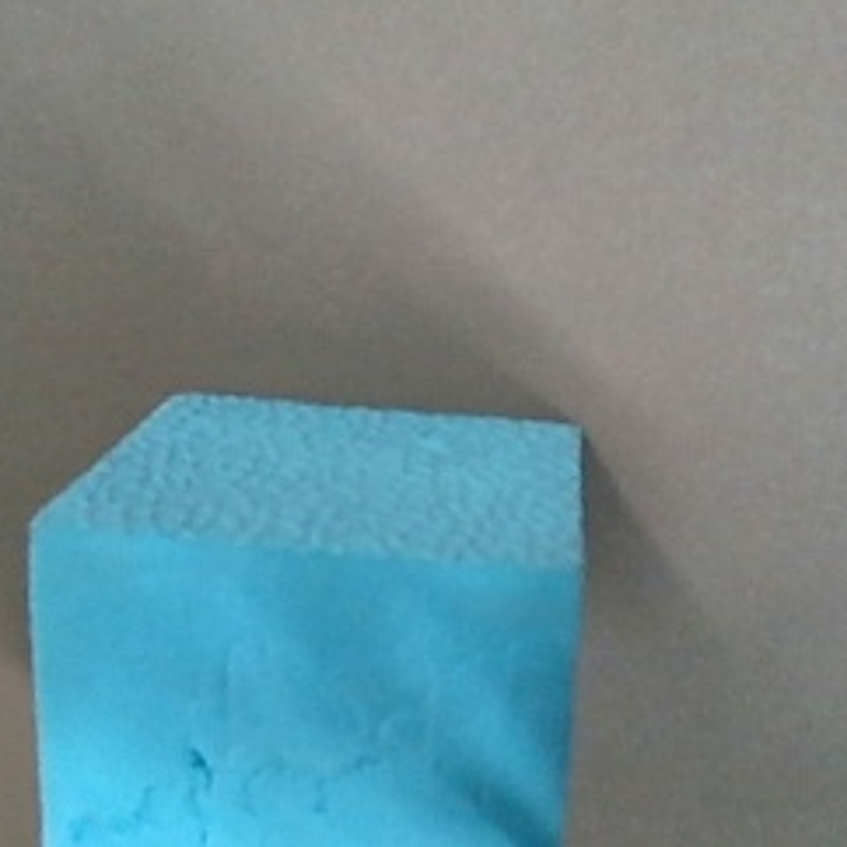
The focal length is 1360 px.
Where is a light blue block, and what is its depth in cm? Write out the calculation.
Location: (306, 614)
Endpoints: (40, 705), (567, 746)
Span in the image = √((567 - 40)² + (746 - 705)²) = 529 px
Physical span ≈ 5.7 cm
Distance = focal length · physical span / span in the image = 1360 · 5.7 / 529 = 14.7 cm
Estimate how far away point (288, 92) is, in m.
0.18
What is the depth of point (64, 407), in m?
0.20
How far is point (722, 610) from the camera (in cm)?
19.7
